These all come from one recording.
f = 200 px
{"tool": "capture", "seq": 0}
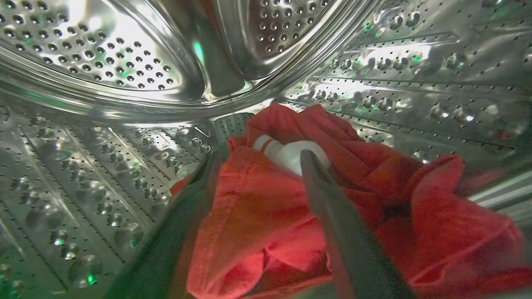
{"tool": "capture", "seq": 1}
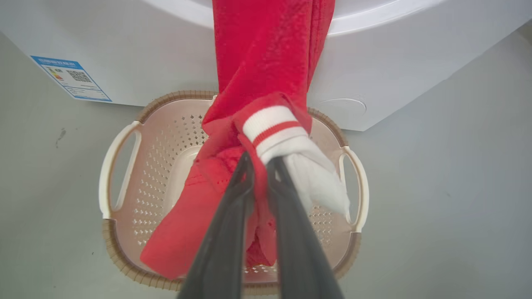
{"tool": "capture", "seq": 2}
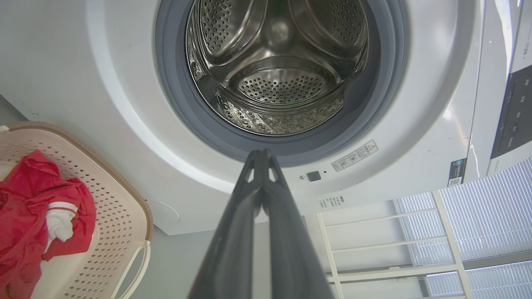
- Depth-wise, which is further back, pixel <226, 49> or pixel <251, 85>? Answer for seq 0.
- Pixel <251, 85>.
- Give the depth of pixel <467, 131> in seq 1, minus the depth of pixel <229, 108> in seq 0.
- 10.0 inches.
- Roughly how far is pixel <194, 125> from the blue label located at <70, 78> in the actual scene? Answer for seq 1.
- 8.7 inches.
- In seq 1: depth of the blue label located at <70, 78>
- 13.1 inches.
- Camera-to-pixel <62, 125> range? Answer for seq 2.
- 14.4 inches.
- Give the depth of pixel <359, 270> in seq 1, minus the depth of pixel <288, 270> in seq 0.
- 10.1 inches.
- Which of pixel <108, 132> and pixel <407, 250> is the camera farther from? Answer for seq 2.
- Pixel <407, 250>.
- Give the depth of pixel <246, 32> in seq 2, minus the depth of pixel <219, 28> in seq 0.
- 13.4 inches.
